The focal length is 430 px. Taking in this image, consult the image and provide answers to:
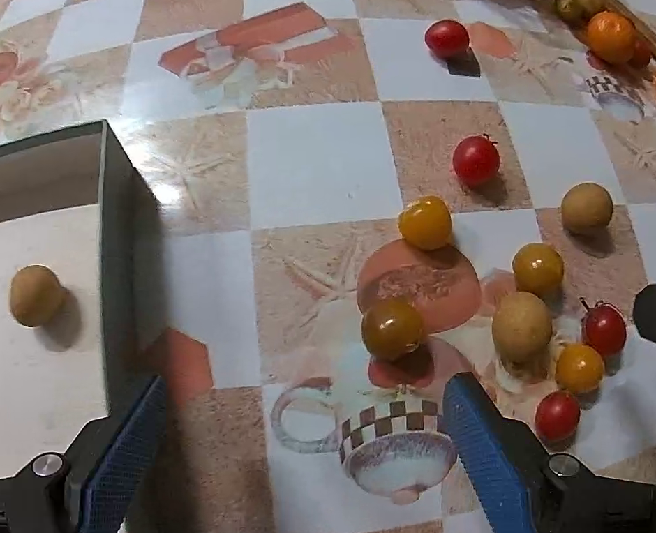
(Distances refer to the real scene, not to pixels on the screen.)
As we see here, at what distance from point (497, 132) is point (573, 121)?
0.056 metres

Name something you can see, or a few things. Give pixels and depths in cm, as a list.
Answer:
- checked table [316,149]: 19.1 cm
- brown longan [37,296]: 14.1 cm

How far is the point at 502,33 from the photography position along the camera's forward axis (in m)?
0.226

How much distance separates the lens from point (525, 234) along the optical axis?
0.185 metres

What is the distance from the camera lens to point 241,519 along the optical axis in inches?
5.63

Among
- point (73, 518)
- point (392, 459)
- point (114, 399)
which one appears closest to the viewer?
point (73, 518)

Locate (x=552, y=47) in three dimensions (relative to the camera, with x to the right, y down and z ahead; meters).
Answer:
(0.148, -0.142, 0.227)

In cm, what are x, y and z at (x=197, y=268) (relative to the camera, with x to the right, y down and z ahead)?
(-5.3, 0.1, 17.2)

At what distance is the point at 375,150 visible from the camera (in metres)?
0.193

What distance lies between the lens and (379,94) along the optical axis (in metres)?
0.203

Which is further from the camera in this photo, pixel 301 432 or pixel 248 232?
pixel 248 232

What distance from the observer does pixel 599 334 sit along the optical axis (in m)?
0.155

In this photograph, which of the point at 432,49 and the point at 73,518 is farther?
the point at 432,49

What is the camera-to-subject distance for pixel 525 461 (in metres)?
0.076

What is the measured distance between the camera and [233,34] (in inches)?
8.35

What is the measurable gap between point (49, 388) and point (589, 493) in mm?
188

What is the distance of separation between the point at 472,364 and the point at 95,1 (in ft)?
1.036

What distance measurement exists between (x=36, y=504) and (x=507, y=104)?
0.250 meters
